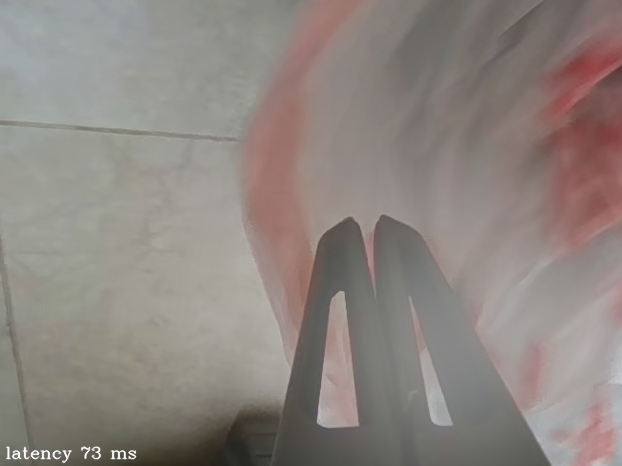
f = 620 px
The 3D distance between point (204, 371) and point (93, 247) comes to 6.4 inches.
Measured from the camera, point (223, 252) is 17.7 inches away.
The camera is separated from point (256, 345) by 20.5 inches.
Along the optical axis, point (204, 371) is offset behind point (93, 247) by 4.2 inches.
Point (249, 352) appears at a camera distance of 20.6 inches.
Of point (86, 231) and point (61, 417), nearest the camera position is point (86, 231).
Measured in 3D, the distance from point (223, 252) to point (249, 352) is 4.6 inches.
